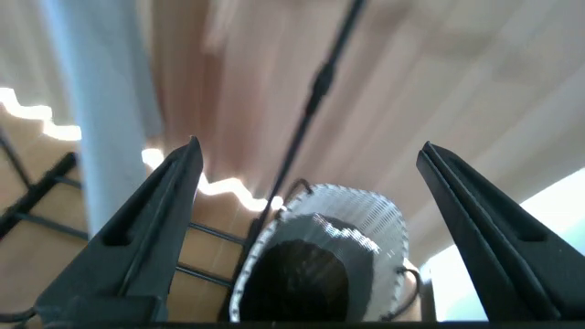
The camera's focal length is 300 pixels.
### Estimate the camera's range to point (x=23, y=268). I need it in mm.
About 831mm.

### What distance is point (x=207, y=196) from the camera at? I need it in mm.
About 1182mm.

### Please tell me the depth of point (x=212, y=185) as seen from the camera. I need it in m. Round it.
About 1.21m.

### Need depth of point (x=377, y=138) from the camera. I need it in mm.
About 954mm.

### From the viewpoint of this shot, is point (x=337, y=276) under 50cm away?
No.

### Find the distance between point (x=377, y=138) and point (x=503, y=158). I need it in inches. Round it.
About 14in.

